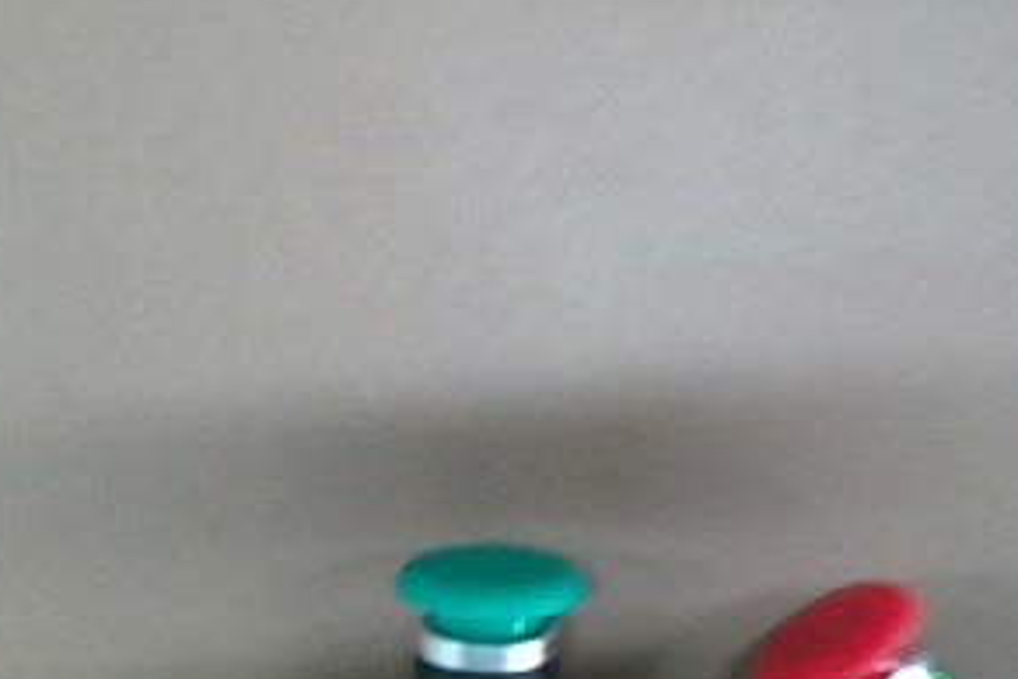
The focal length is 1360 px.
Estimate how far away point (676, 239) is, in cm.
29.5
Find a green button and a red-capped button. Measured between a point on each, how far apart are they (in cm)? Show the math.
Green button: pixel (488, 596), depth ~ 26.9 cm
Red-capped button: pixel (848, 642), depth ~ 26.8 cm
Offset in the image plane ~ 7.2 cm
Depth offset = 26.9 - 26.8 = 0.1 cm
Straight-line distance = sqrt(offset in the image plane**2 + depth offset**2) = sqrt(7.2**2 + 0.1**2) = 7.2 cm
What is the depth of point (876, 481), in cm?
29.5
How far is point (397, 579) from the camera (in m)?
0.301
